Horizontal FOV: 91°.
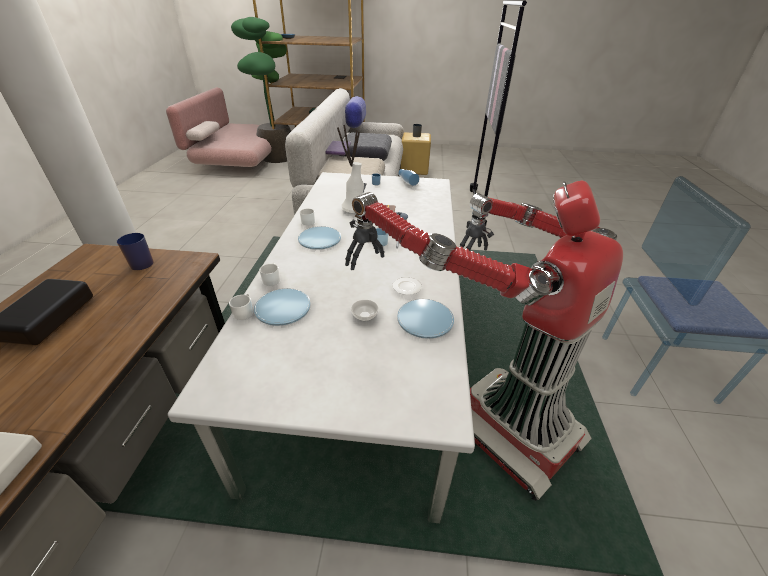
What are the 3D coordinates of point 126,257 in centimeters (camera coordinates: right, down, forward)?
(-116.5, -13.8, 171.5)

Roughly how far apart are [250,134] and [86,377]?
477.9cm

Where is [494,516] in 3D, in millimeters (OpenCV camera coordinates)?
(502, 1038, 1721)

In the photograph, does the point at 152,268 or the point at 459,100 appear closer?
the point at 152,268

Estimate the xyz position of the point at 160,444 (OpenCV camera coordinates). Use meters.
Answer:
(-1.161, 0.813, 1.968)

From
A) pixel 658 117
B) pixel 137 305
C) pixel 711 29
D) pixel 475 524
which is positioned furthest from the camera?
pixel 658 117

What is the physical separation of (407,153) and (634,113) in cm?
360.8

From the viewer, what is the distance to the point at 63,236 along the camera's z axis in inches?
144.19

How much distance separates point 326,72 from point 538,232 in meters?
4.090

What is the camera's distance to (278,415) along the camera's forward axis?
128.8 cm

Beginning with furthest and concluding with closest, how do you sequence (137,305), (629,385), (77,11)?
1. (77,11)
2. (629,385)
3. (137,305)

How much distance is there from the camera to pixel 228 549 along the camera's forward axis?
1620 millimetres

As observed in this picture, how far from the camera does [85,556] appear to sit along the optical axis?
1.591 m

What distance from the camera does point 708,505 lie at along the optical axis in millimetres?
1796

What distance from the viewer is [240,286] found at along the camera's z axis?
304.6cm

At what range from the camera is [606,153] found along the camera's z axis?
5.962 m

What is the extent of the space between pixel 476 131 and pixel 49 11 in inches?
207.40

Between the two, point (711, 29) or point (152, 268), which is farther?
point (711, 29)

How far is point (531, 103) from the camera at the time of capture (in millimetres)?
5710

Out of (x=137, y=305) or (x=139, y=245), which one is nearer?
(x=137, y=305)

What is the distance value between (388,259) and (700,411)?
202.5 cm

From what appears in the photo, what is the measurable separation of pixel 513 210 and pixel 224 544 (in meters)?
1.937

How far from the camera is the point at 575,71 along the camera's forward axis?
5.408m
